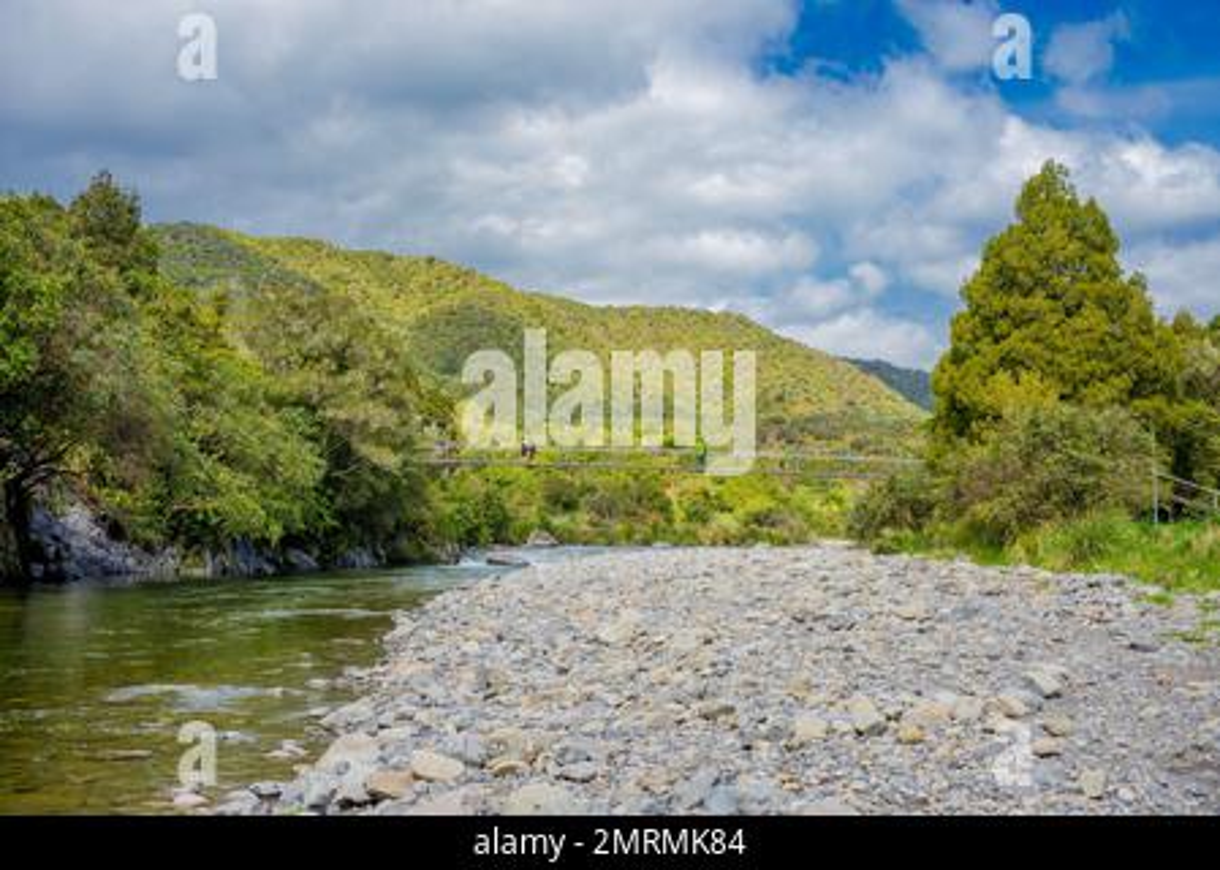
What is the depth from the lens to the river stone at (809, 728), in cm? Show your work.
Edges: (792, 728), (827, 728)
Real span across the line of sight ≈ 22.3 cm
Span in pixels = 827 − 792 = 35 px
Focal length ≈ 1190 px
Depth = focal length × real span / span in pixels = 1190 × 22.3 / 35 = 758.2 cm
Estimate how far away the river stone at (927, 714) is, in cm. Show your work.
Edges: (902, 715), (951, 715)
Real span across the line of sight ≈ 31.5 cm
Span in pixels = 951 − 902 = 49 px
Depth = focal length × real span / span in pixels = 1190 × 31.5 / 49 = 765.0 cm
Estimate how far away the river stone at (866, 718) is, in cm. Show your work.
Edges: (865, 696), (865, 735)
Real span across the line of sight ≈ 25.1 cm
Span in pixels = 735 − 696 = 39 px
Depth = focal length × real span / span in pixels = 1190 × 25.1 / 39 = 765.9 cm
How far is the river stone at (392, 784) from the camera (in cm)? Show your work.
Edges: (365, 785), (413, 783)
Real span across the line of sight ≈ 27.2 cm
Span in pixels = √((413 − 365)² + (785 − 783)²) = 48 px
Depth = focal length × real span / span in pixels = 1190 × 27.2 / 48 = 674.3 cm
